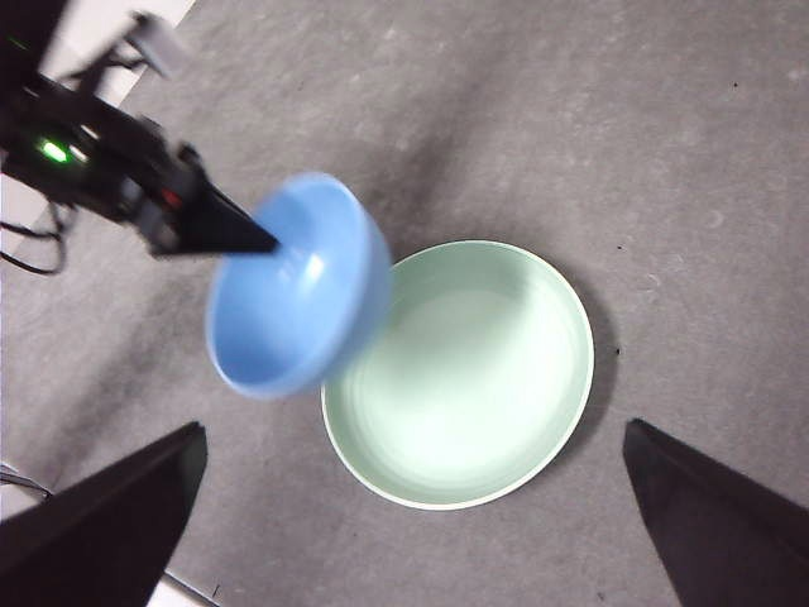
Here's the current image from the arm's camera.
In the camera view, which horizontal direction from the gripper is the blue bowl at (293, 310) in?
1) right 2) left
2
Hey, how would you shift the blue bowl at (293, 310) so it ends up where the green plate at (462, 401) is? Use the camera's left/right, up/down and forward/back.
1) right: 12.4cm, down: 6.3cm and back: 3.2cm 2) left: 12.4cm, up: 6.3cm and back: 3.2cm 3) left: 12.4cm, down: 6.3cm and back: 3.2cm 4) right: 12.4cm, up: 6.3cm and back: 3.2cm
1
